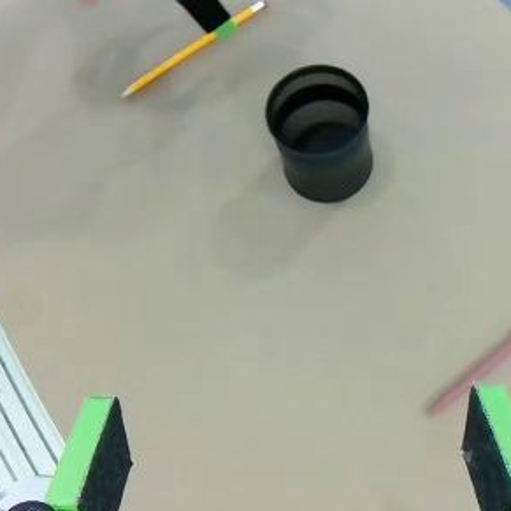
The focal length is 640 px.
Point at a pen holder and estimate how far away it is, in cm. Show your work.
Pixel: (318, 104)
Edge pixels: (314, 65), (323, 200)
Size in the image = √((323 - 314)² + (200 - 65)²) = 135 px
Physical size ≈ 11.6 cm
Distance = focal length × physical size / size in the image = 640 × 11.6 / 135 = 55.0 cm
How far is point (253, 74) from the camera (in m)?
0.629
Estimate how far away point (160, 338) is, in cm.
55.3
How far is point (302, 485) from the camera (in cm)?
49.2
